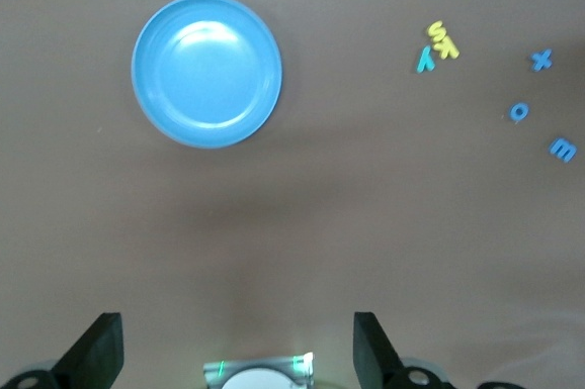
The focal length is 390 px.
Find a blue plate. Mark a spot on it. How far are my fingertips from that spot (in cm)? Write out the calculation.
Where the fingertips would meet: pixel (239, 321), depth ≈ 16.4 cm
Blue plate: pixel (205, 68), depth ≈ 53.3 cm
Forward = object depth − fingertip depth = 53.3 − 16.4 = 36.9 cm
Right of the fingertips ≈ -6.9 cm
Down from the fingertips ≈ -20.5 cm
Straight-line distance = √(forward² + right² + down²) = √(36.9² + (-6.9)² + (-20.5)²) = 42.8 cm
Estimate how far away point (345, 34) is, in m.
0.529
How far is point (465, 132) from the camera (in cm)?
57.5
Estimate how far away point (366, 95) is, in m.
0.554
